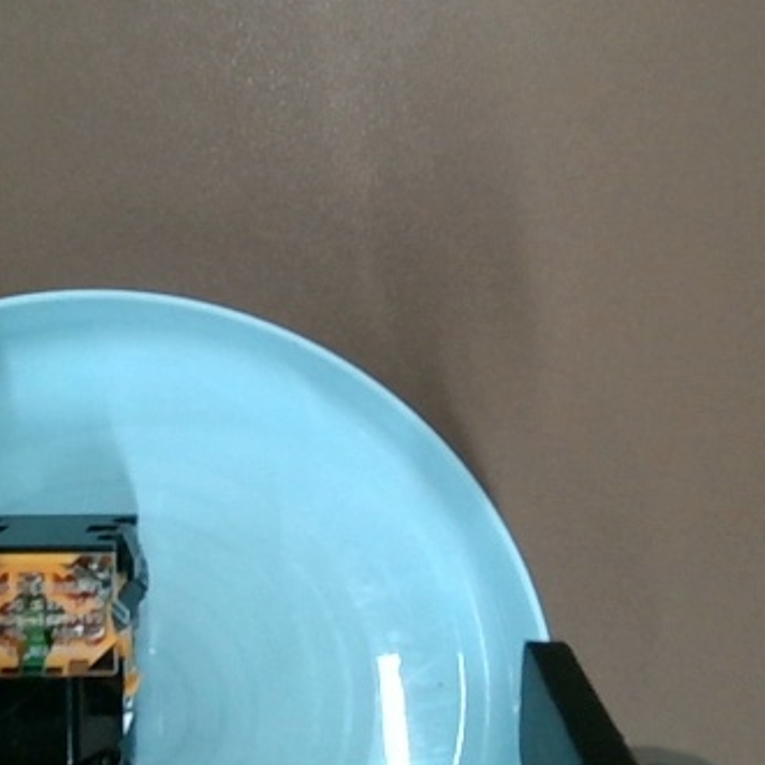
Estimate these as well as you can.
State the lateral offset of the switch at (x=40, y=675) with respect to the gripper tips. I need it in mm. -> left by 42 mm
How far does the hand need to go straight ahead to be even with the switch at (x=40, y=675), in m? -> about 0.006 m
